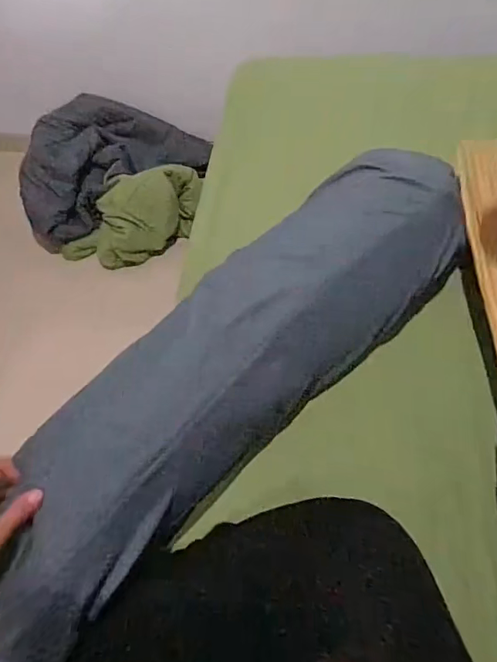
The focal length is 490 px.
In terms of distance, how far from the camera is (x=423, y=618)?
1.651 ft

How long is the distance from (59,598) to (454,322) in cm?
63.3

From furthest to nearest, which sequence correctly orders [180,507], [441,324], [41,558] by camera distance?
[441,324], [180,507], [41,558]

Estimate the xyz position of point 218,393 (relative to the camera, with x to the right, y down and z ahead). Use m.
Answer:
(-0.035, 0.063, 0.552)

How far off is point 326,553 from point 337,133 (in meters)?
0.701

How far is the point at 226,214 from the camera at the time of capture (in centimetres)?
93.4

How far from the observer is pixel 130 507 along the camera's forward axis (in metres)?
0.520

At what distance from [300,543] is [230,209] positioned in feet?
1.974

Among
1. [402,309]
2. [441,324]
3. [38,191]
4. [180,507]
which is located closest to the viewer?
[180,507]

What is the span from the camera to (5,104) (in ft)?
6.267

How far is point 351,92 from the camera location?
2.776 ft

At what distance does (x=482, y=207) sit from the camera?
2.511 feet

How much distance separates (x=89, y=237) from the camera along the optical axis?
1.691 metres

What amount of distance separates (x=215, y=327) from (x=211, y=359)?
1.62 inches

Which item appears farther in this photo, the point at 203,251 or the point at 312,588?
the point at 203,251

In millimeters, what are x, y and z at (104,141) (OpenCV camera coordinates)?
(-520, -689, 1640)

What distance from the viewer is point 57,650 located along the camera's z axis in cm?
51.0

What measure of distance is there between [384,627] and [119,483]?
11.16 inches

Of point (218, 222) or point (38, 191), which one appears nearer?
point (218, 222)

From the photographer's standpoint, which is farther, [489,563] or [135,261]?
[135,261]

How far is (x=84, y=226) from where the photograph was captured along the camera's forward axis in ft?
5.482

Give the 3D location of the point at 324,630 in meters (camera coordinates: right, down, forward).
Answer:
(0.069, 0.278, 0.516)

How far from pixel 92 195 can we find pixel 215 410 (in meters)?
1.335
